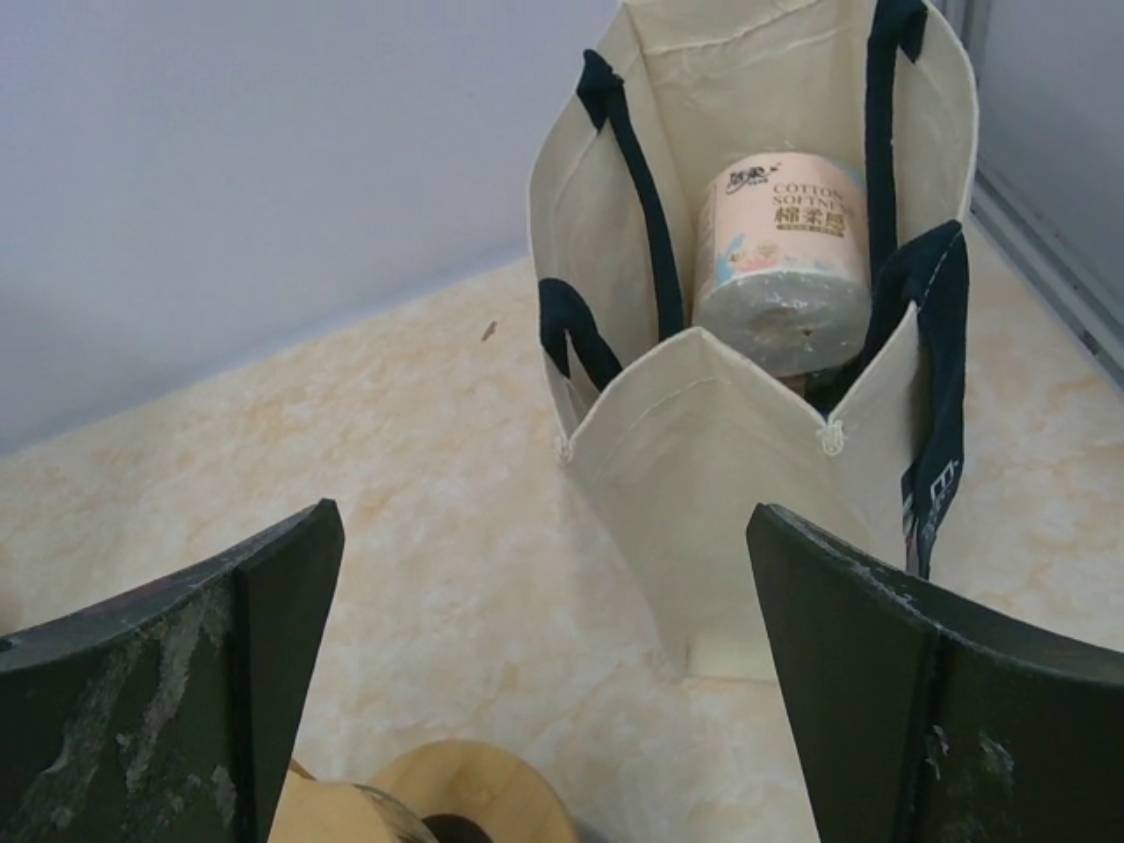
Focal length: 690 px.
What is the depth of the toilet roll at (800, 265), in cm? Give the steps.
True size ≈ 9.8 cm
Endpoints: (698, 265), (868, 265)
Size in pixels = 868 − 698 = 170 px
Distance = focal length × true size / size in pixels = 690 × 9.8 / 170 = 39.8 cm
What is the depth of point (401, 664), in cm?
49.9
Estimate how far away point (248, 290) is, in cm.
73.2
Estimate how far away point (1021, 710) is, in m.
0.06
